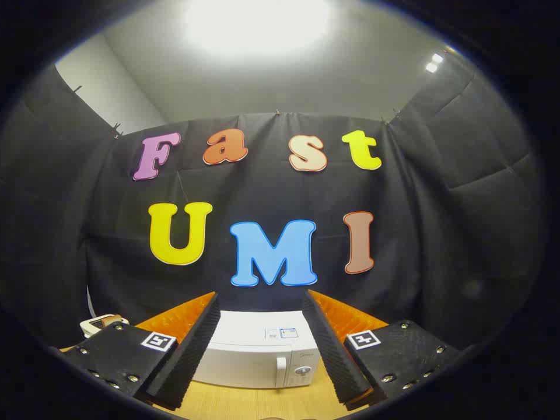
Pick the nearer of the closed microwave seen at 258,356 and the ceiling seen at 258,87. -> closed microwave
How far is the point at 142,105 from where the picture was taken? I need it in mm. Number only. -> 1388
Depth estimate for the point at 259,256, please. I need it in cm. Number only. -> 69.4
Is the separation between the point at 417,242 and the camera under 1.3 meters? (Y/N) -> Y
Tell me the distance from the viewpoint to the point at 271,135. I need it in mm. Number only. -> 890
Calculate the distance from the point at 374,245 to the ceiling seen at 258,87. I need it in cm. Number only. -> 206.9
